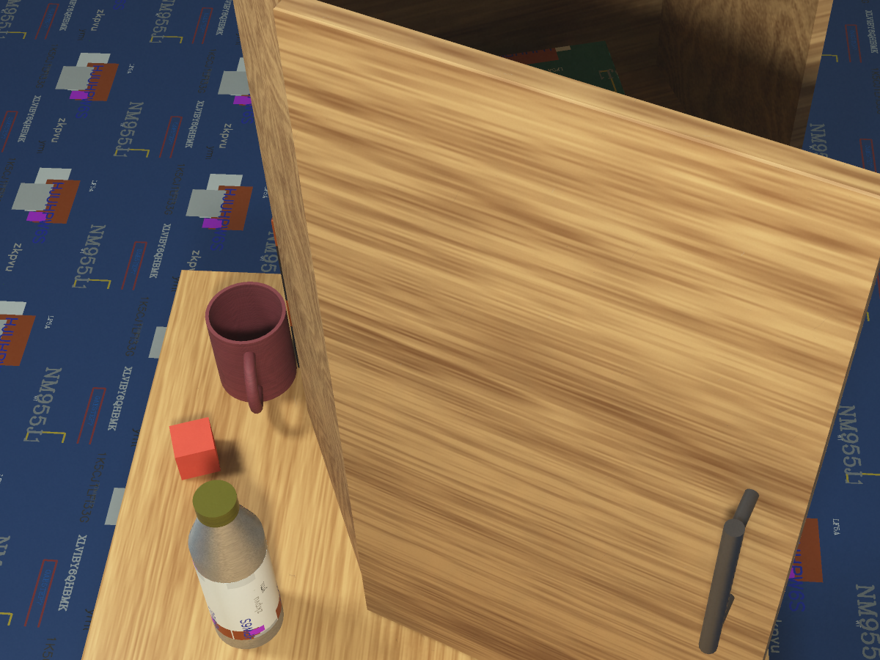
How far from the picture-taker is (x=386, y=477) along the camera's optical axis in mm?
965

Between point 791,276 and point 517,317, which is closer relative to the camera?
point 791,276

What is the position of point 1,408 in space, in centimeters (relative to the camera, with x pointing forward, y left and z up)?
(215.0, 63.3, -11.3)

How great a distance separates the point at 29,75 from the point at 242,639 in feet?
5.692

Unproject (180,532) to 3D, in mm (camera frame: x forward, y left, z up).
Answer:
(1188, 208, -162)

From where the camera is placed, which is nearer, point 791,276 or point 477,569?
point 791,276

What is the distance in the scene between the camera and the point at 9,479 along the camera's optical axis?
2.072 meters

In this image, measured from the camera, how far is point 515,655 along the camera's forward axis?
1.069 meters

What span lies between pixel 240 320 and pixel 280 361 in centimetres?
6.2

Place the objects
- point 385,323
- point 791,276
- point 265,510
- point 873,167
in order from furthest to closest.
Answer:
point 873,167
point 265,510
point 385,323
point 791,276

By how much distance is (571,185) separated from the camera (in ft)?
2.221

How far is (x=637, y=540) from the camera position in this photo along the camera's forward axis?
0.875m

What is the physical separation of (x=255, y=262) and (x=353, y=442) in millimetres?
1386

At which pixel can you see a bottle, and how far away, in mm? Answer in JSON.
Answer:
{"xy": [234, 567], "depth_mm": 1030}

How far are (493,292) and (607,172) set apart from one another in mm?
125

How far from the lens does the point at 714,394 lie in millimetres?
739

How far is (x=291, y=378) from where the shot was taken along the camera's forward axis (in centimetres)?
127.2

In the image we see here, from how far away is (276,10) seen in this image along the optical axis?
0.685m
